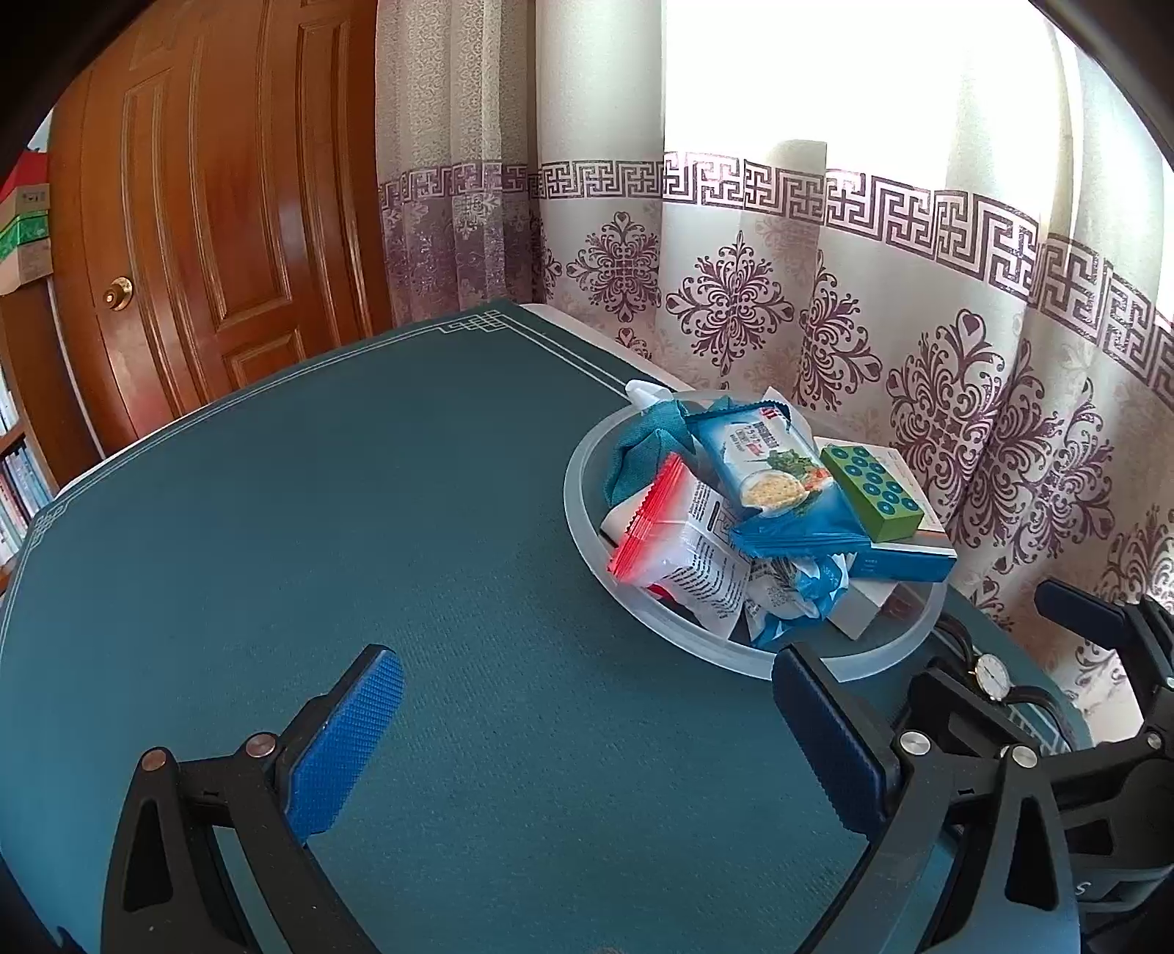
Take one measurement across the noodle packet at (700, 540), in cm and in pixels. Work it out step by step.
Physical span ≈ 4.8 cm
Edges: (670, 595), (724, 499)
Apparent span = √((724 − 670)² + (595 − 499)²) = 110 px
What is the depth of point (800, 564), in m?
0.164
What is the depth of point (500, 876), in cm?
12.5
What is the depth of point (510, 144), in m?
0.479
